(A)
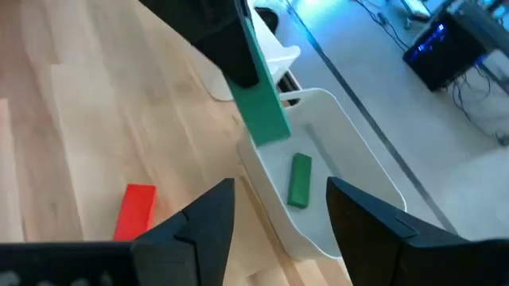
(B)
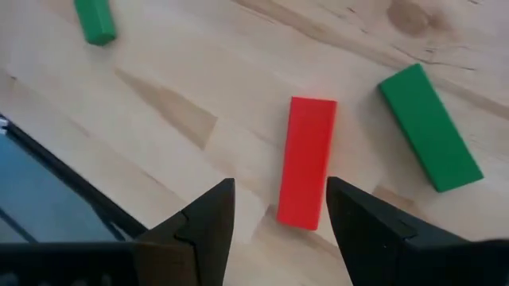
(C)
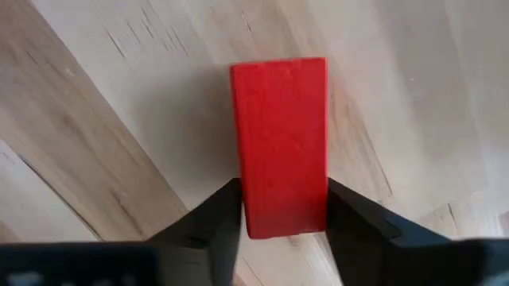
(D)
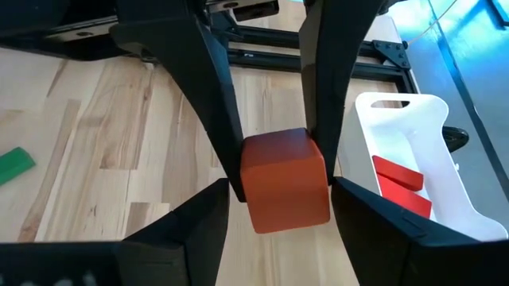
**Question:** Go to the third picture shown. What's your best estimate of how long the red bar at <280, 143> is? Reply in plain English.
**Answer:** Roughly 0.058 m.

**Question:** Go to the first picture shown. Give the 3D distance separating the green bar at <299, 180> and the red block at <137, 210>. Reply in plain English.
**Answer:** Looks like 0.200 m.

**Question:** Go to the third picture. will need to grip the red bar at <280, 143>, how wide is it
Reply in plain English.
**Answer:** Best guess: 0.028 m.

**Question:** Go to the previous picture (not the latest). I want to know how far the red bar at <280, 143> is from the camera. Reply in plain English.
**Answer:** I'd say 0.080 m.

